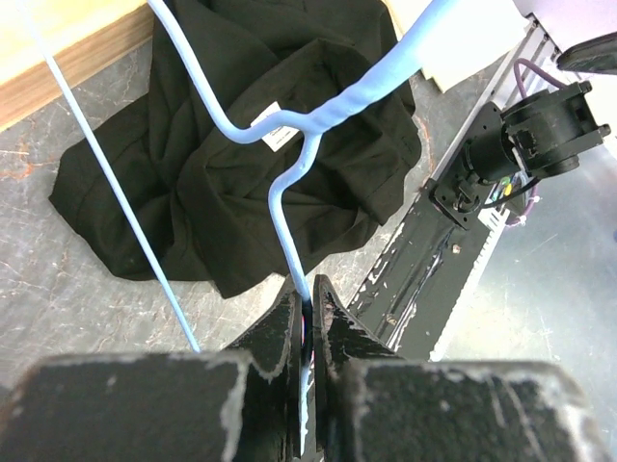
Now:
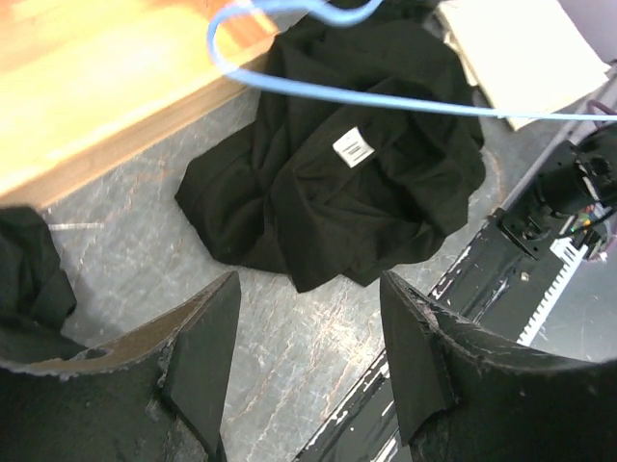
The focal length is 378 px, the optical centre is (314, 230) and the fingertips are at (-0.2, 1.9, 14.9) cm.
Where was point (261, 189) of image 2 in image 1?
[165, 184]
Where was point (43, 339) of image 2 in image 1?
out of view
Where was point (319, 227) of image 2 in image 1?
[240, 227]
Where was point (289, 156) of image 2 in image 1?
[197, 142]
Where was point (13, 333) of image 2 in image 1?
out of view
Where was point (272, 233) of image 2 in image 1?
[184, 238]
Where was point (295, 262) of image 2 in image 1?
[216, 266]
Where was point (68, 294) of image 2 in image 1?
out of view
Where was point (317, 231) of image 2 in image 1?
[238, 231]
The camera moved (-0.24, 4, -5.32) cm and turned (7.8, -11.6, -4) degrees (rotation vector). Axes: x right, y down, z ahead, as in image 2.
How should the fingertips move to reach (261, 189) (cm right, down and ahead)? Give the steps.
Match in image 1: (165, 184)
Lens distortion: small
Corrected for the turn = (165, 184) rotated by (-7.8, 11.6, 4) degrees = (250, 230)
Shift in y = 230 - 189 = 41 px
Pixels from centre = 230 - 230 = 0 px
Depth = (focal length * move down - pixels from centre * move ahead) / shift = (378 * 4 - 0 * (-5.32)) / 41 = (1512 - 0) / 41 = 1512 / 41 = 36.9 cm
Right of the camera = (x - centre x) * depth / focal length = (261 - 314) * 36.9 / 378 = -5.2 cm
Down from the camera = (y - centre y) * depth / focal length = (189 - 230) * 36.9 / 378 = -4.0 cm
Offset = (right, down, depth) - fingertips = (-5.2, -4.0, 36.9) - (-0.2, 1.9, 14.9) = (-5.0, -5.9, 22.0) cm
Is that point where the fingertips would close? no
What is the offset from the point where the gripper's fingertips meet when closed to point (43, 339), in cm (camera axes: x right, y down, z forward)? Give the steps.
Match in image 1: out of view, so can't triangulate
Estimated depth ≈ 25.3 cm
Right of the camera ≈ -18.4 cm
Down from the camera ≈ 7.4 cm
Offset = (right, down, depth) - fingertips = (-18.4, 7.4, 25.3) - (-0.2, 1.9, 14.9) = (-18.2, 5.5, 10.4) cm
Is that point where the fingertips would close? no
